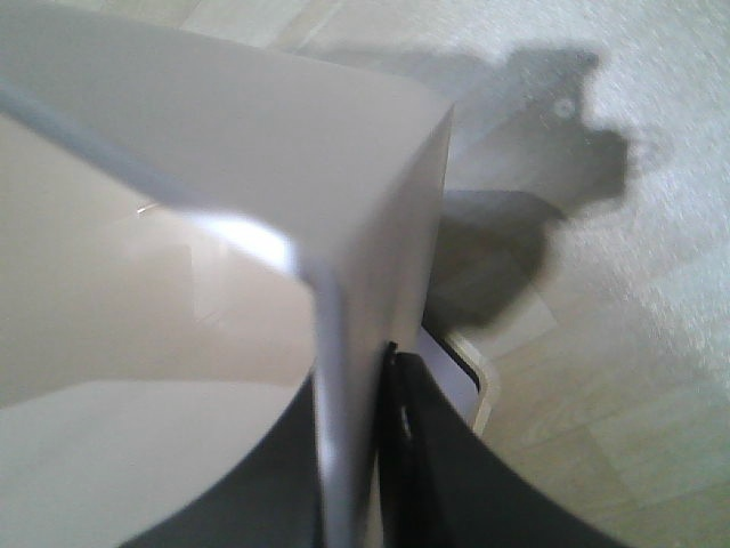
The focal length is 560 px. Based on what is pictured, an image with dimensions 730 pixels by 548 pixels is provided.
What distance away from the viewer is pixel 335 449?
0.264ft

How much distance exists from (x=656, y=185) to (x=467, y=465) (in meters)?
0.60

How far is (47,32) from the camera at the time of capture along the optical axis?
10.1 centimetres

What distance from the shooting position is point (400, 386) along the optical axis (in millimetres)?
99

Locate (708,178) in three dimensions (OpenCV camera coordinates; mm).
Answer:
(367, -83, 609)

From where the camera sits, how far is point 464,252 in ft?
2.20

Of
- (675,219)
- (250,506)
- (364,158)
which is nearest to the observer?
(250,506)

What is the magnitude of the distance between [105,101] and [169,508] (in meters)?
0.23

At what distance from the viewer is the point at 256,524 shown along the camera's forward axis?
60mm

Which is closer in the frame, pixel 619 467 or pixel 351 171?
pixel 351 171

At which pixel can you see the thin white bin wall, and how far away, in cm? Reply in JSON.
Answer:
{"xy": [228, 172], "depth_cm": 7.8}

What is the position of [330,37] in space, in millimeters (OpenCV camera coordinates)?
(-54, -315, 812)

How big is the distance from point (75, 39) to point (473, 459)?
9.9cm

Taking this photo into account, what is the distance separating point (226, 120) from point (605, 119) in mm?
574

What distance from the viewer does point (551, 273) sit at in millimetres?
706

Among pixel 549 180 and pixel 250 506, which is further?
pixel 549 180

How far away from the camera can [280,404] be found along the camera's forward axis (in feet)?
1.26

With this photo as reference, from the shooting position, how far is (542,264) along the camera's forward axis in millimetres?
703
